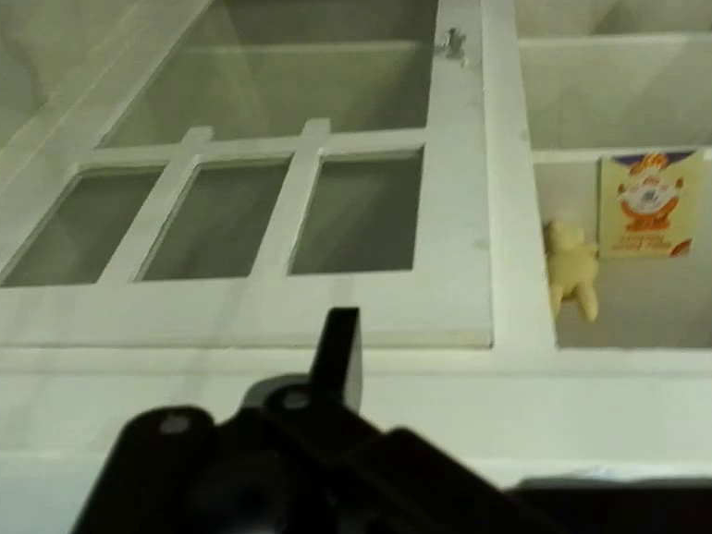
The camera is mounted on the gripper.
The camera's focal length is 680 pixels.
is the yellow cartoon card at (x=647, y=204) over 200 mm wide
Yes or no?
no

